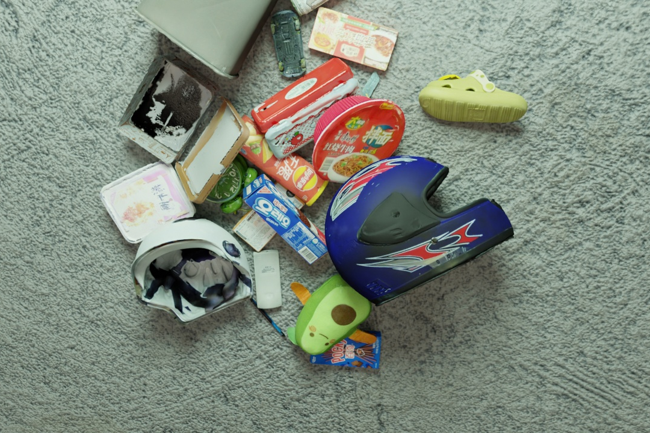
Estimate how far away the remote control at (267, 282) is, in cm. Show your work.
Opposite edges: (265, 249), (269, 309)
Real size across the line of sight ≈ 13.0 cm
Apparent size = sqrt((269 - 265)^2 + (309 - 249)^2) = 60 px
Focal length ≈ 550 px
Depth = focal length * real size / apparent size = 550 * 13.0 / 60 = 119.2 cm
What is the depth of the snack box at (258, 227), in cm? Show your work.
Opposite edges: (290, 193), (244, 241)
Real size across the line of sight ≈ 13.9 cm
Apparent size = sqrt((290 - 244)^2 + (241 - 193)^2) = 66 px
Depth = focal length * real size / apparent size = 550 * 13.9 / 66 = 115.8 cm
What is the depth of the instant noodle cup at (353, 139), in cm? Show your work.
Opposite edges: (313, 137), (402, 137)
Real size across the line of sight ≈ 16.4 cm
Apparent size = 402 - 313 = 89 px
Depth = focal length * real size / apparent size = 550 * 16.4 / 89 = 101.3 cm
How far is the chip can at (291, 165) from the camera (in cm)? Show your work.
Opposite edges: (242, 117), (327, 183)
Real size across the line of sight ≈ 21.3 cm
Apparent size = sqrt((327 - 242)^2 + (183 - 117)^2) = 108 px
Depth = focal length * real size / apparent size = 550 * 21.3 / 108 = 108.5 cm
